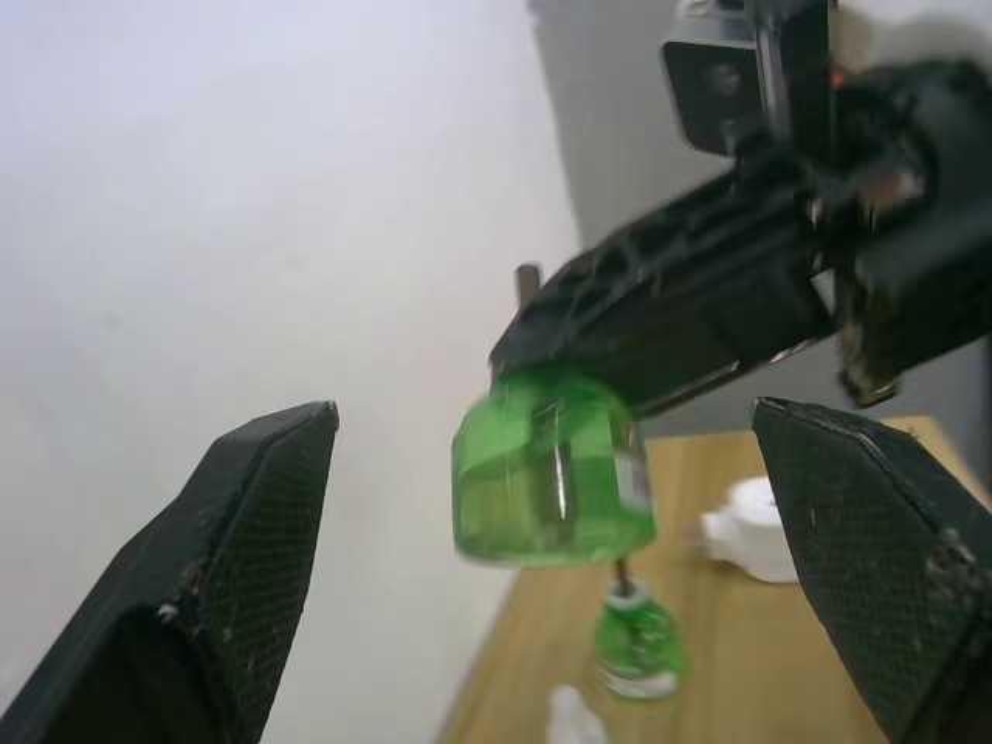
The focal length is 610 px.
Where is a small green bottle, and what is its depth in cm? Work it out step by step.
Location: (639, 644)
Edges: (640, 582), (640, 698)
Span in pixels = 698 - 582 = 116 px
True span ≈ 5.7 cm
Depth = focal length · true span / span in pixels = 610 · 5.7 / 116 = 30.0 cm
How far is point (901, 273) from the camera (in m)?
0.100
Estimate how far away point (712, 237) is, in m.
0.109
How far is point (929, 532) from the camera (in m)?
0.062
